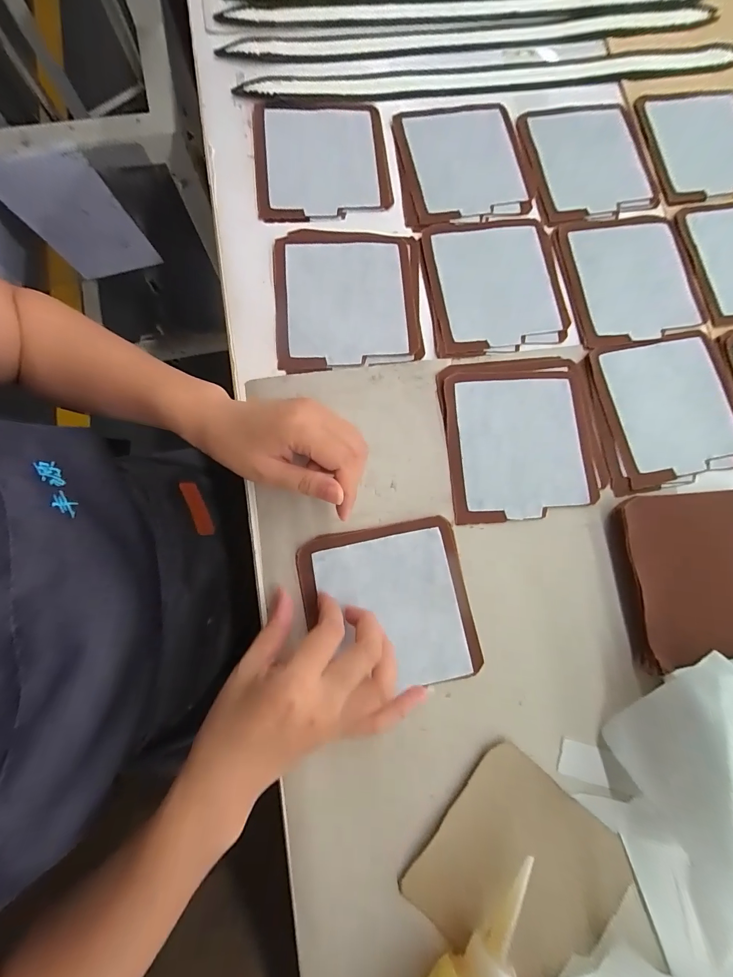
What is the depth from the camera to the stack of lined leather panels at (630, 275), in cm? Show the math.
Opposite edges: (616, 224), (645, 341)
Actual span parallel to the image plane ≈ 11.6 cm
Span in the image = √((645 - 616)² + (341 - 224)²) = 121 px
Focal length ≈ 380 px
Depth = focal length × actual span / span in the image = 380 × 11.6 / 121 = 36.4 cm
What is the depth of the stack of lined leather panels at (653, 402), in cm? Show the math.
Opposite edges: (653, 342), (689, 477)
Actual span parallel to the image plane ≈ 12.8 cm
Span in the image = √((689 - 653)² + (477 - 342)²) = 140 px
Depth = focal length × actual span / span in the image = 380 × 12.8 / 140 = 34.7 cm
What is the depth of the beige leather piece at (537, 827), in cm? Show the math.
Opposite edges: (558, 785), (449, 947)
Actual span parallel to the image plane ≈ 14.3 cm
Span in the image = √((558 - 449)² + (947 - 785)²) = 195 px
Depth = focal length × actual span / span in the image = 380 × 14.3 / 195 = 27.9 cm
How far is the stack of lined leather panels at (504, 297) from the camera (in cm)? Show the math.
Opposite edges: (429, 299), (557, 280)
Actual span parallel to the image plane ≈ 12.3 cm
Span in the image = √((557 - 429)² + (299 - 280)²) = 129 px
Depth = focal length × actual span / span in the image = 380 × 12.3 / 129 = 36.2 cm
